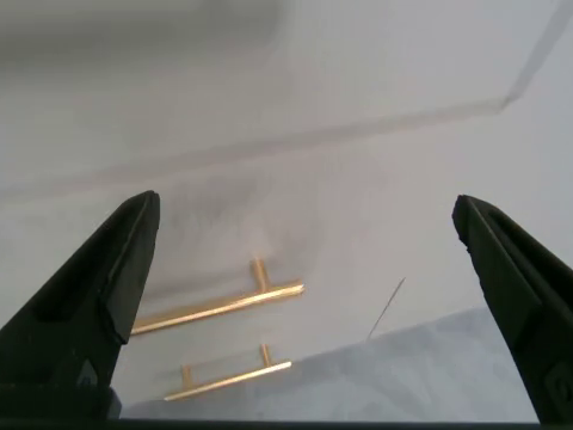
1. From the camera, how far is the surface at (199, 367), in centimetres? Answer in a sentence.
The distance from the camera to the surface at (199, 367) is 50 centimetres.
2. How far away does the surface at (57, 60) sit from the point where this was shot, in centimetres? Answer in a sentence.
In camera coordinates, the surface at (57, 60) has a depth of 16 centimetres.
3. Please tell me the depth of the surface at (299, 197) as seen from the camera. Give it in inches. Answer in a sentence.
The range from the camera to the surface at (299, 197) is 11 inches.
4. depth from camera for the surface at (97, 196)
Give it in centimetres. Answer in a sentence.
The surface at (97, 196) sits 22 centimetres from the camera.
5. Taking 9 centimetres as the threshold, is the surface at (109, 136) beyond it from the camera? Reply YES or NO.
YES
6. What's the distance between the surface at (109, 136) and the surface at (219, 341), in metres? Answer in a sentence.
The straight-line distance between the surface at (109, 136) and the surface at (219, 341) is 0.31 metres.
